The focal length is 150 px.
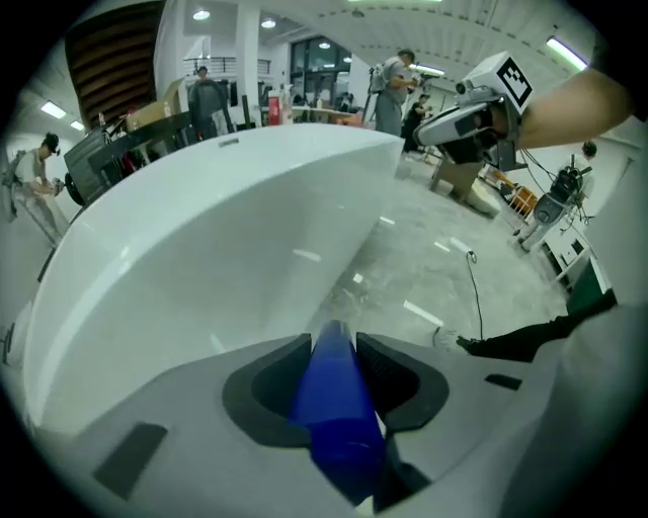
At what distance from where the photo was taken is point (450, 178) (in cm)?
150.9

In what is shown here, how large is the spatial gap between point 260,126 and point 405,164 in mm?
2379

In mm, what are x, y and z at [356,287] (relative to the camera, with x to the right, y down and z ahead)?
(132, 142, 703)

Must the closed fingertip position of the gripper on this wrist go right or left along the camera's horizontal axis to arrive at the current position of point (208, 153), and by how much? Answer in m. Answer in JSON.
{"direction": "left", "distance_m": 0.538}

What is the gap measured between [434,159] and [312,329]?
14.071 feet

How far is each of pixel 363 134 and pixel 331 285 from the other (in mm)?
947

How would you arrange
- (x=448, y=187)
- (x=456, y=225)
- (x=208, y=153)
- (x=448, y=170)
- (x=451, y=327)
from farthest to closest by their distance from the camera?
1. (x=448, y=187)
2. (x=448, y=170)
3. (x=456, y=225)
4. (x=451, y=327)
5. (x=208, y=153)

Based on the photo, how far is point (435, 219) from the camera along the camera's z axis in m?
1.178

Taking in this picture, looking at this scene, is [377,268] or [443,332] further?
[377,268]

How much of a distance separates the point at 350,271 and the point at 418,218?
848 millimetres

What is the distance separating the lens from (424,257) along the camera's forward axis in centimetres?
85.4

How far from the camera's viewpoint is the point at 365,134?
2.608ft

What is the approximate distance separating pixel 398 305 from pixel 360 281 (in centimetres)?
20.8

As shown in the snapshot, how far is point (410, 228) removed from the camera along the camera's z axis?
103.6 cm

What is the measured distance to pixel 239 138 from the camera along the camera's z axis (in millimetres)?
572

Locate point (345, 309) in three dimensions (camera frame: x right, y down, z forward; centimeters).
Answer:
(7.2, 22.1, 63.5)

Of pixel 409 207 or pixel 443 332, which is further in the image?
pixel 409 207

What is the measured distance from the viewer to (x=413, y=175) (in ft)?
6.291

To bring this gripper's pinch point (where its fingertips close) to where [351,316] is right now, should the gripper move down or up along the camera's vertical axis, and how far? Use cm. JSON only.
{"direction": "down", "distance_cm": 19.3}

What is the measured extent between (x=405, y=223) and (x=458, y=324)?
769 millimetres

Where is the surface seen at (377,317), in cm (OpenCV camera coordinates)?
(20.7, 25.6, 61.6)

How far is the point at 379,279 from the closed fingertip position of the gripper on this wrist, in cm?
67.4

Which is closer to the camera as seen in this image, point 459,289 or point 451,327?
point 451,327

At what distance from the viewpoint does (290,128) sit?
77.8cm

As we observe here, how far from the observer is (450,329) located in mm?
566

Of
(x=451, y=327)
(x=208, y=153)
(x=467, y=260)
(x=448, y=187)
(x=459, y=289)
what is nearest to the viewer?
(x=208, y=153)

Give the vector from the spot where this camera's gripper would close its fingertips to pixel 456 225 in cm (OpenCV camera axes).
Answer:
(116.8, -35.7, 104.7)
